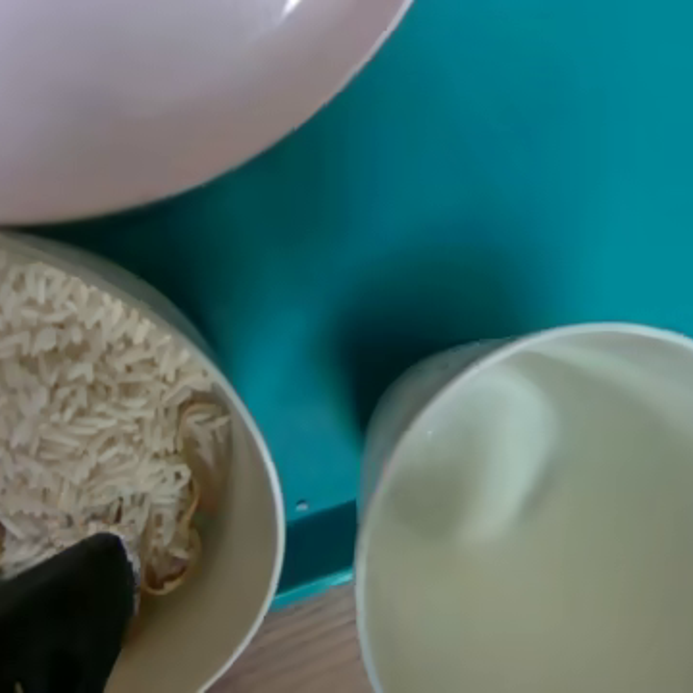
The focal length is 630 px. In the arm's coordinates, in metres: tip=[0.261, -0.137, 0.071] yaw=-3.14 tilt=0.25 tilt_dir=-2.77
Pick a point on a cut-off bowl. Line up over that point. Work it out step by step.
Cut-off bowl: at (258, 530)
Where the gripper would land: (346, 368)
Gap right in the picture ~ -0.024 m
Gap up in the picture ~ -0.022 m
Picture right, in the arm's axes = (cos(yaw), sin(yaw)) = (cos(-3.14), sin(-3.14)) = (-1.000, -0.002)
Picture up, in the arm's axes = (-sin(yaw), cos(yaw)) = (0.002, -1.000)
Move = gap right * picture right + gap up * picture up = -0.024 * (-1.000, -0.002) + (-0.022) * (0.002, -1.000) = (0.024, 0.022) m
Goal = tip + move = (0.261, -0.137) + (0.024, 0.022) = (0.285, -0.115) m
Length of the move = sqrt(0.024**2 + 0.022**2) = 0.033 m
Lined up to begin with (within 0.02 m)? 0.033 >= 0.02, so no
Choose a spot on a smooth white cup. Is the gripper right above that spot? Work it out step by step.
Smooth white cup: at (574, 480)
Where the gripper would land: (346, 368)
Gap right in the picture ~ 0.059 m
Gap up in the picture ~ -0.029 m
Picture right, in the arm's axes = (cos(yaw), sin(yaw)) = (cos(-3.14), sin(-3.14)) = (-1.000, -0.002)
Picture up, in the arm's axes = (-sin(yaw), cos(yaw)) = (0.002, -1.000)
Move = gap right * picture right + gap up * picture up = 0.059 * (-1.000, -0.002) + (-0.029) * (0.002, -1.000) = (-0.059, 0.029) m
Goal = tip + move = (0.261, -0.137) + (-0.059, 0.029) = (0.202, -0.108) m
Length of the move = sqrt((-0.059)**2 + 0.029**2) = 0.066 m
Lined up (within 0.02 m)? 0.066 >= 0.02, so no
